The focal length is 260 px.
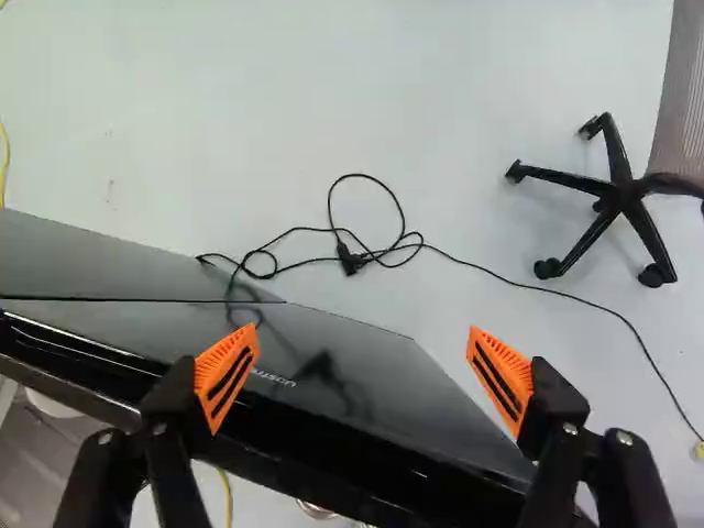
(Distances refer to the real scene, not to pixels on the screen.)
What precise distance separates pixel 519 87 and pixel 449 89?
273 mm

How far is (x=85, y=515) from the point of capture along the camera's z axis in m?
0.074

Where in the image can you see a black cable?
(363, 260)

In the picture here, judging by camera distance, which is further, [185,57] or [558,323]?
[185,57]

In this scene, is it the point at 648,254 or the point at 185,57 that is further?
the point at 185,57

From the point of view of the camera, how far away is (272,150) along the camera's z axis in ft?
3.420

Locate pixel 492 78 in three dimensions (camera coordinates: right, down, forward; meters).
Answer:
(0.512, -0.779, 1.020)

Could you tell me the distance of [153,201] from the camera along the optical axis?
1051mm

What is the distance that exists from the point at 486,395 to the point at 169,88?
175.0 centimetres

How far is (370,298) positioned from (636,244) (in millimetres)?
986

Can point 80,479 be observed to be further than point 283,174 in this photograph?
No

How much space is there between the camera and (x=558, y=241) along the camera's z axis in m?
0.947

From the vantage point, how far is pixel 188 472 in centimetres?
8.9

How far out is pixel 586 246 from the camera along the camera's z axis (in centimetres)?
83.5

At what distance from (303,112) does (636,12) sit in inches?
57.75

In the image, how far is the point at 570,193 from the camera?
3.159 feet

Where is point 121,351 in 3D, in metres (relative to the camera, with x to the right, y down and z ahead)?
(-0.181, 0.057, 0.193)

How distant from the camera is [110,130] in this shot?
1.095 m
